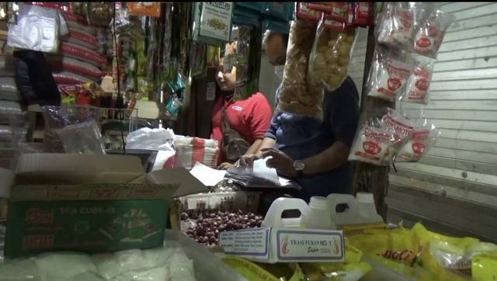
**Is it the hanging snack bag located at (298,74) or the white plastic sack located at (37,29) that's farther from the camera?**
the white plastic sack

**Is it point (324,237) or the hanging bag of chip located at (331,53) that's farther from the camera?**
the hanging bag of chip located at (331,53)

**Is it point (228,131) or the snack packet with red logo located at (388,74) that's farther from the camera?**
point (228,131)

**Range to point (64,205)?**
about 5.3 feet

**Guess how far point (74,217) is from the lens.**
about 5.3 feet

